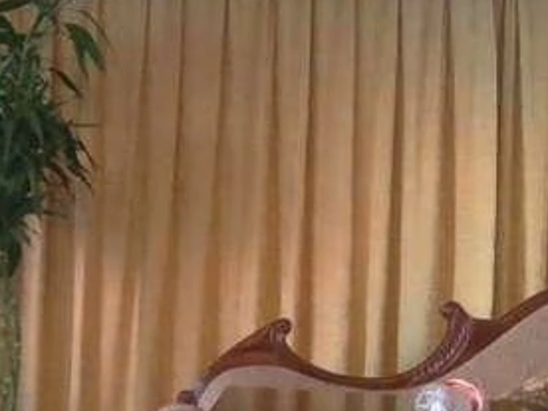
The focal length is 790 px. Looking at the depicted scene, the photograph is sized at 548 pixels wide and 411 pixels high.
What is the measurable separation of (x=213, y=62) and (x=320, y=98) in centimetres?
47.1

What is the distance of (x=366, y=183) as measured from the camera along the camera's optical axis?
3261 mm

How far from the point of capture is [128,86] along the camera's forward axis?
130.91 inches

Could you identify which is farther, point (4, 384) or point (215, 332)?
point (215, 332)

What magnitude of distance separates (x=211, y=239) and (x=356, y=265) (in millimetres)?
599

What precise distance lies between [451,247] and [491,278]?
0.197m

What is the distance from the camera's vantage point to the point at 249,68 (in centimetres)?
332.6

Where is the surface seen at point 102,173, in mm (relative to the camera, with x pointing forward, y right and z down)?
(3284, -732, -134)

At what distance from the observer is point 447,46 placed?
3324 mm

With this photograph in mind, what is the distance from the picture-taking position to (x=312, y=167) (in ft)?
10.737

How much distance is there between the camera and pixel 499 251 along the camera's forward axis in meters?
3.223

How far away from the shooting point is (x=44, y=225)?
3.212 m

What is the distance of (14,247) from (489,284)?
5.981ft

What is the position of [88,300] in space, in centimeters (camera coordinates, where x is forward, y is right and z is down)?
(322.6, -78.7, 40.3)

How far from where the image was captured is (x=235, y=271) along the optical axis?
10.601ft

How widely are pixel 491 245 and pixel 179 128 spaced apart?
1338mm

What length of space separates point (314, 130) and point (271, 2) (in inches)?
22.31

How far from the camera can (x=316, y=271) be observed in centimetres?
322.4

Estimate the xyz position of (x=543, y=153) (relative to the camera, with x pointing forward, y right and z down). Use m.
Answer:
(3.291, 1.056, -0.196)

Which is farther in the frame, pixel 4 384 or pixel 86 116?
pixel 86 116
